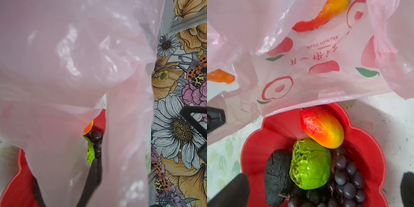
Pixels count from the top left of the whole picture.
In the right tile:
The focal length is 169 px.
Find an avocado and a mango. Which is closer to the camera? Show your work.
Avocado: at (277, 176), depth ≈ 27.8 cm
Mango: at (322, 127), depth ≈ 24.7 cm
Depths: 24.7 < 27.8
Closer to the camera: mango
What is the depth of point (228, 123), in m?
0.197
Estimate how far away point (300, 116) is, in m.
0.258
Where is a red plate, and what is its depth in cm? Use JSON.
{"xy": [370, 156], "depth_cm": 25.6}
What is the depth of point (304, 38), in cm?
35.5
